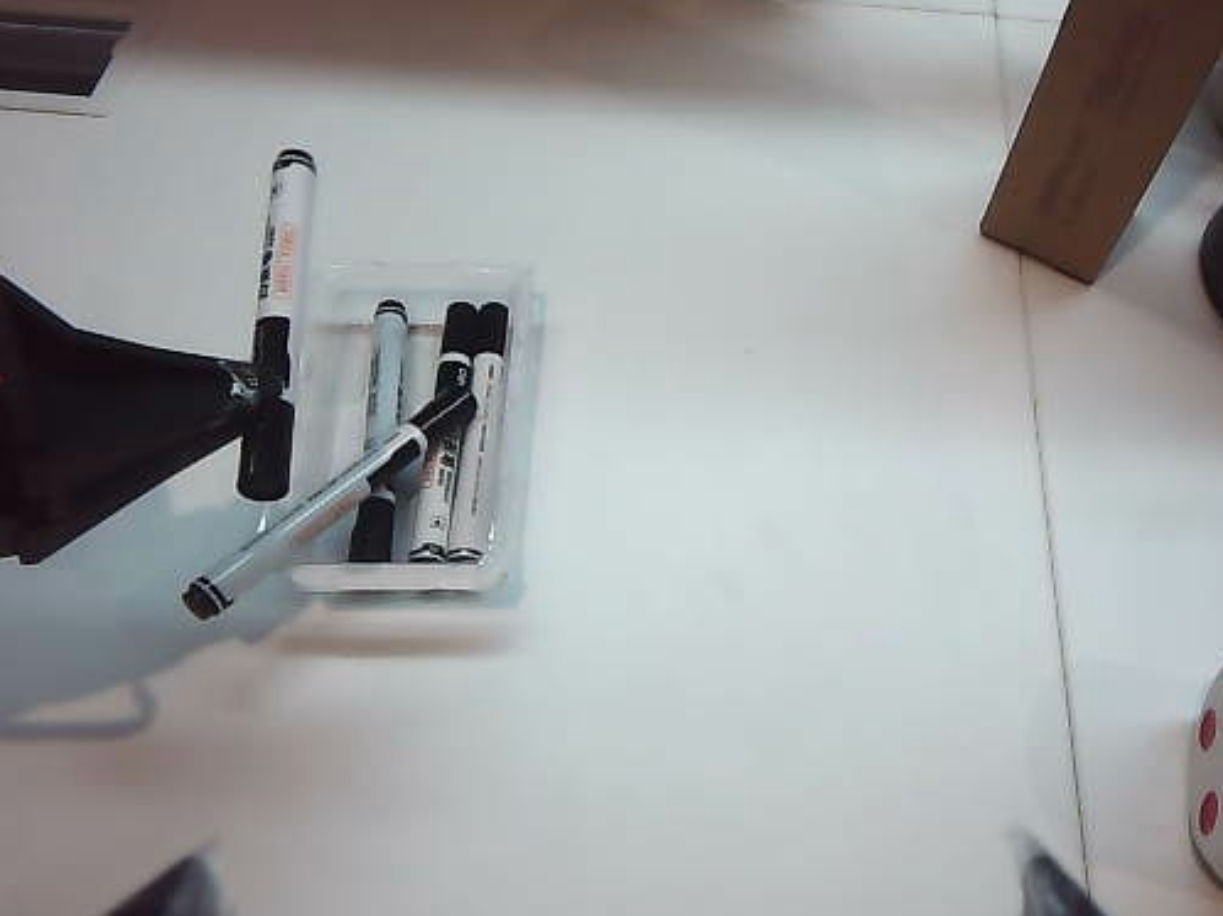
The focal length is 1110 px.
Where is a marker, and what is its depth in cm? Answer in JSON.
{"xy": [222, 585], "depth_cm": 41.7}
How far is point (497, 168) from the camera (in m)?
0.615
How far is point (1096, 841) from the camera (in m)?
0.430
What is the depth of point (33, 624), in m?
0.455
